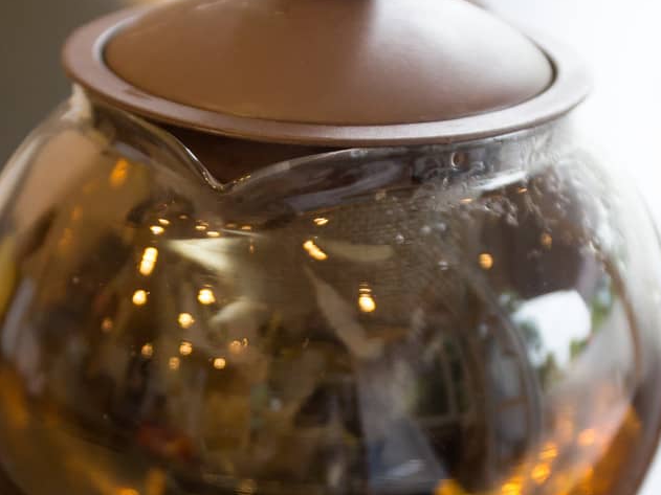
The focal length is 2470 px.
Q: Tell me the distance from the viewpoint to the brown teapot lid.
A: Looks like 44.4 cm.
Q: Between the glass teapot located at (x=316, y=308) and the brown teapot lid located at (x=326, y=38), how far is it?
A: Approximately 4.9 cm.
